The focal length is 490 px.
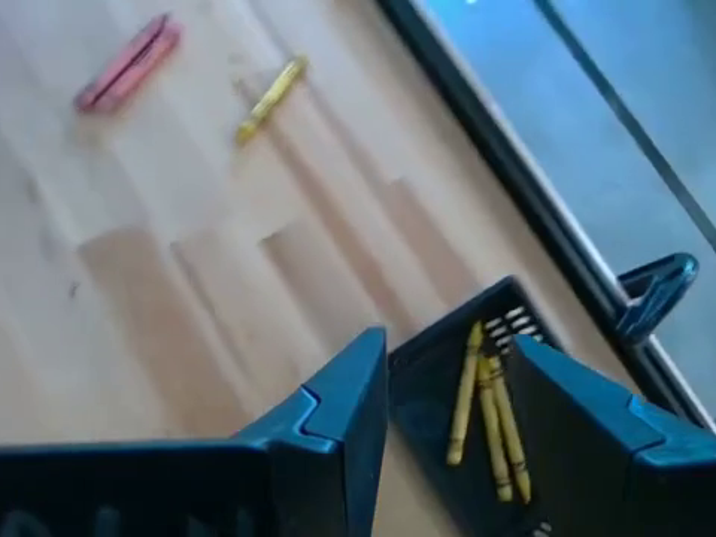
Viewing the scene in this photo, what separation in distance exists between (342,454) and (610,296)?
0.348m

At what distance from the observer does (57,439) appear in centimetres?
26.6

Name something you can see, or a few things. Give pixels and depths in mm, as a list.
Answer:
- lone yellow crayon (270,99): 351 mm
- black tray (428,391): 310 mm

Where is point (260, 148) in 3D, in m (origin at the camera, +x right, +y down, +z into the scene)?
(-0.065, -0.082, 0.341)

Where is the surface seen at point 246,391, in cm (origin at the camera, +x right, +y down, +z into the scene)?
(-6.4, 7.2, 29.1)

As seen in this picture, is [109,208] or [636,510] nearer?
[636,510]

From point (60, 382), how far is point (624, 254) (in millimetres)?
1556

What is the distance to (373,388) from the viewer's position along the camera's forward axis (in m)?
0.079

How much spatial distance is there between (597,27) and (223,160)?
6.364 feet

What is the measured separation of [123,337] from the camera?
0.942 ft

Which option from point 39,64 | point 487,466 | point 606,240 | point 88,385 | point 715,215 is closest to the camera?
point 88,385

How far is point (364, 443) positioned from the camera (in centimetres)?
7.5

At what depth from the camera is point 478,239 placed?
35.6 centimetres

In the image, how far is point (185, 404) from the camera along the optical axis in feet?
0.928

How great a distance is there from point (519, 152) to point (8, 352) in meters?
0.354

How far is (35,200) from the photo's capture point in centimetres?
30.0

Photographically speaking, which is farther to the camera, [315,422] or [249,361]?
[249,361]

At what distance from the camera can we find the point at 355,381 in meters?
0.079
